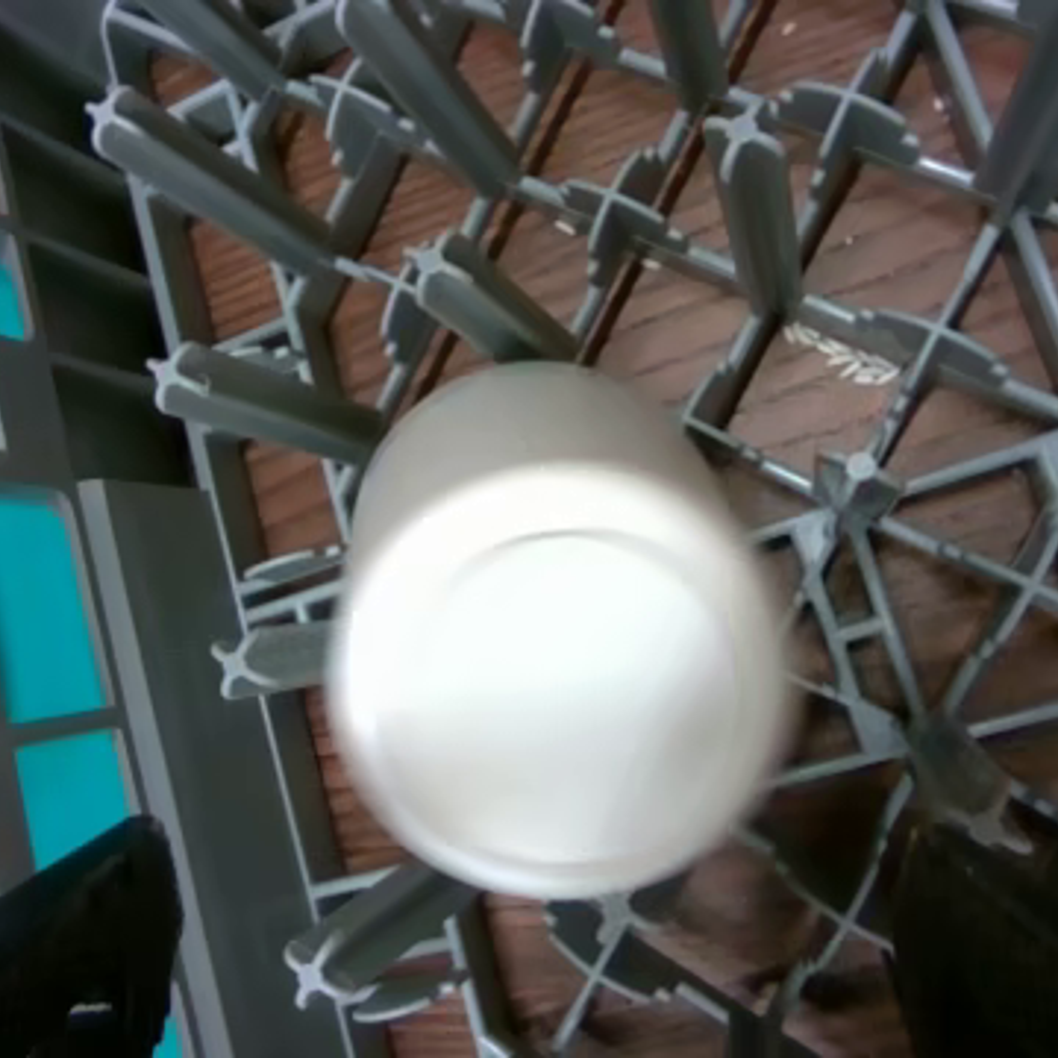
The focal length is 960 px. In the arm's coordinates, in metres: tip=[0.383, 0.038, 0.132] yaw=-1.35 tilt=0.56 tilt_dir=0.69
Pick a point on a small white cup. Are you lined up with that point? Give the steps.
Small white cup: pixel (562, 709)
Spot straight below the gripper: (583, 819)
Error right in the image ≈ -0.002 m
Error up in the image ≈ 0.014 m
Image right, in the arm's axes = (cos(yaw), sin(yaw)) = (cos(-1.35), sin(-1.35)) = (0.219, -0.976)
Image up, in the arm's axes = (-sin(yaw), cos(yaw)) = (0.976, 0.219)
Move = error right × image right + error up × image up = -0.002 × (0.219, -0.976) + 0.014 × (0.976, 0.219) = (0.013, 0.005) m
New position = tip + move = (0.383, 0.038) + (0.013, 0.005) = (0.396, 0.043) m
Length of the move = √(0.013² + 0.005²) = 0.014 m
Lined up (within 0.02 m)? 0.014 < 0.02, so yes
